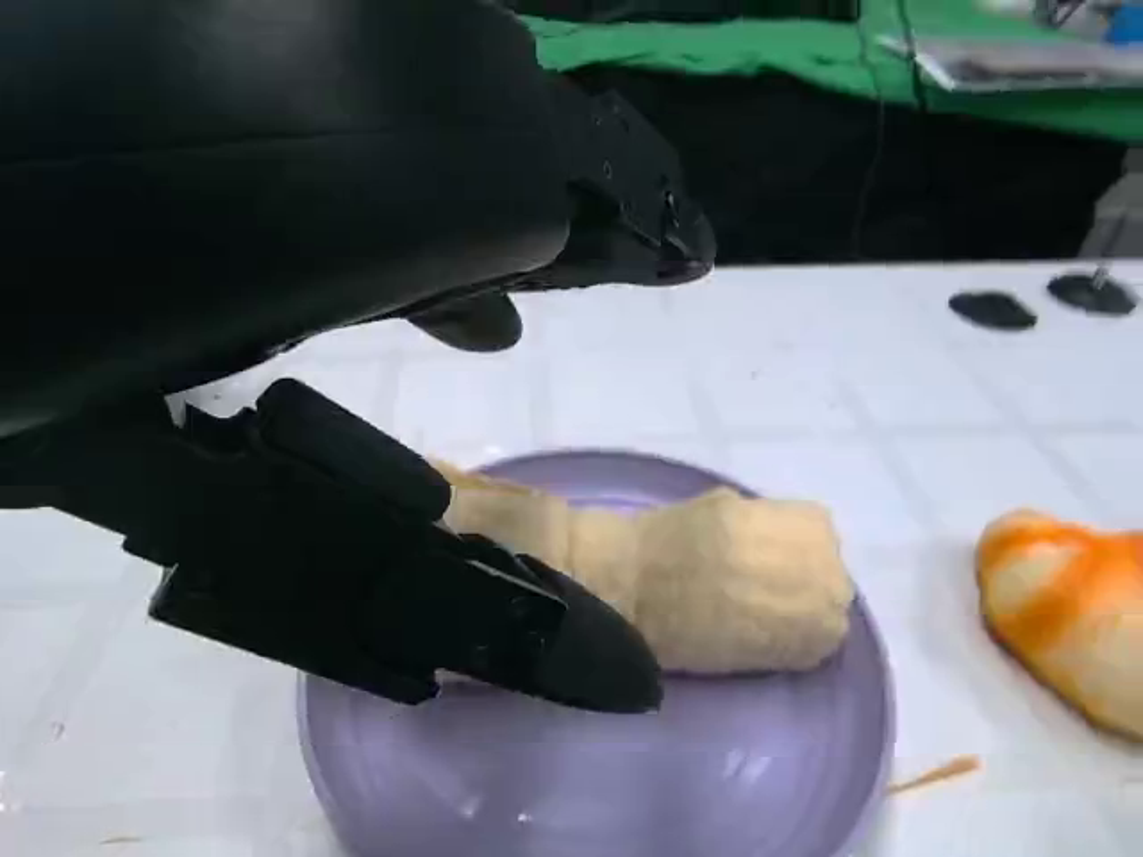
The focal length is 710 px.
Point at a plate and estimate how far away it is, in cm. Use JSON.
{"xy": [752, 766], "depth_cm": 22.2}
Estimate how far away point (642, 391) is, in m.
0.400
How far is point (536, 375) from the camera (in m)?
0.415
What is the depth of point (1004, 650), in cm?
26.0
